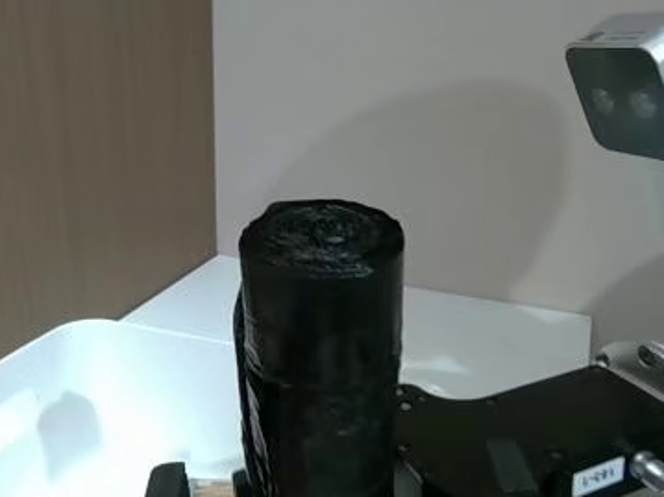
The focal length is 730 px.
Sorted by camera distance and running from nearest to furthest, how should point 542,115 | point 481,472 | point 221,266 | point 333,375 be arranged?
1. point 333,375
2. point 481,472
3. point 542,115
4. point 221,266

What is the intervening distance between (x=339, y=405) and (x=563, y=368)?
64.3 centimetres

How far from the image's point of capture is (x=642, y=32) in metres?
0.22

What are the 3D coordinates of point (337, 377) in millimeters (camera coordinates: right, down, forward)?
(1, 27, 154)

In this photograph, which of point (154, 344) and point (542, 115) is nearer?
point (154, 344)

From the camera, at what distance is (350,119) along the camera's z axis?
87.9cm

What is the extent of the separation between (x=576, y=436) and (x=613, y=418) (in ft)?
0.06

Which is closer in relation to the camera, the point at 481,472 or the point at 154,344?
the point at 481,472

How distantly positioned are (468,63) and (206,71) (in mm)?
326

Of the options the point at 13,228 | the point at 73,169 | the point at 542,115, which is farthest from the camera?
the point at 542,115

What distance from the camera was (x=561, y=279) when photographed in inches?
33.84

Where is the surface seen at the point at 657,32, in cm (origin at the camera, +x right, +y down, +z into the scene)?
(9.8, -6.6, 22.0)

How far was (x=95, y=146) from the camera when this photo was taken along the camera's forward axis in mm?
729

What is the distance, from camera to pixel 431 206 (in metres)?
0.88

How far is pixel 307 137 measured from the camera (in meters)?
0.91

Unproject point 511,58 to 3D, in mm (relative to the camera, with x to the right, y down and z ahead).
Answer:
(196, -208, 796)

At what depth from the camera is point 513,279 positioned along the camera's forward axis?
87.9cm

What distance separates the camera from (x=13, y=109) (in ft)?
2.04

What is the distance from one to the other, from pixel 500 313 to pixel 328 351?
29.32 inches

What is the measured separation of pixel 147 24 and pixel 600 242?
22.01 inches

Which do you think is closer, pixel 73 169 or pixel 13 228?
pixel 13 228

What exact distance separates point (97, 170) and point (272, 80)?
263 millimetres

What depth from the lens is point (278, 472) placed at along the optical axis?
0.17m
